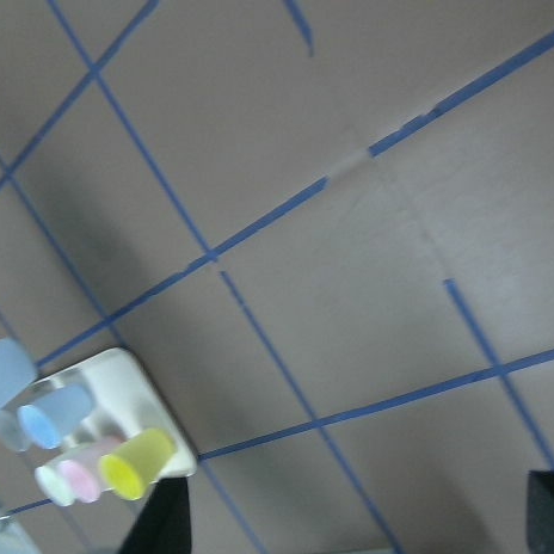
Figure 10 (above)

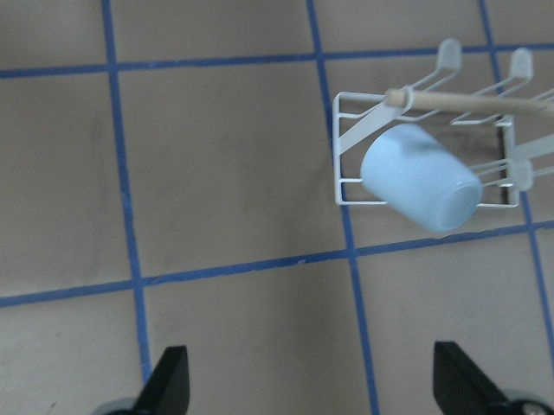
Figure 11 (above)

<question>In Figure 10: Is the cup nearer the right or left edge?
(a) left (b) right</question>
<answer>(a) left</answer>
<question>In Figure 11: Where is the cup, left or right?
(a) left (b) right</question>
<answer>(b) right</answer>
